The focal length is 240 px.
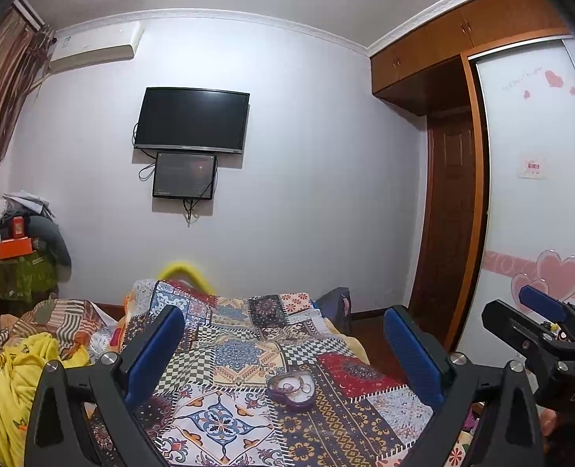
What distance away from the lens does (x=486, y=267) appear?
932 mm

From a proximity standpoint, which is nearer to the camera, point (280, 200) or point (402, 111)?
point (280, 200)

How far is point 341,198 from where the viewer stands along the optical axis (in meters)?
1.831

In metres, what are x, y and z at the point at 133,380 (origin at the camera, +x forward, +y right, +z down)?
(0.059, -0.053, 0.051)

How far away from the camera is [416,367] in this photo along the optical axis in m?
0.076

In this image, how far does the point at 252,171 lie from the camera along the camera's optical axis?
1591mm

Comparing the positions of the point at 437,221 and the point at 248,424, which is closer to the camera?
the point at 248,424

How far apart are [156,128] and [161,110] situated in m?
0.134

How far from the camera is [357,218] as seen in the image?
1.908 meters

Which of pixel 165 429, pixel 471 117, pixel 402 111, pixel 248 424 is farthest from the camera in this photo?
pixel 402 111

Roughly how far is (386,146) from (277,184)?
42.78 inches

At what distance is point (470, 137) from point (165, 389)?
2421 millimetres

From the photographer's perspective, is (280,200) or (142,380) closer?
(142,380)

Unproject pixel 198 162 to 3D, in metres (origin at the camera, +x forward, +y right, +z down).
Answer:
(1.401, -0.559, -0.449)

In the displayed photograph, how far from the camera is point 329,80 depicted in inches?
66.03

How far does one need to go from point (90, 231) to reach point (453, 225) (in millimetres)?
2829

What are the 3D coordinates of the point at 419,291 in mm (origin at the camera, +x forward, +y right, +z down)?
(2036, 1283, 554)

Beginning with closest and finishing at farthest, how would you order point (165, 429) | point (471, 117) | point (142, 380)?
point (142, 380) < point (165, 429) < point (471, 117)

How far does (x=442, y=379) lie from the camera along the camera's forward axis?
0.197 feet

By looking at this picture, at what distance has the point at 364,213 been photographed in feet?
6.305

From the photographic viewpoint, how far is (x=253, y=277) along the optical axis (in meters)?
1.686

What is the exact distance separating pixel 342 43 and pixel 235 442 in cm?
256.4

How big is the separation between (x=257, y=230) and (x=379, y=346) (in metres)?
1.284
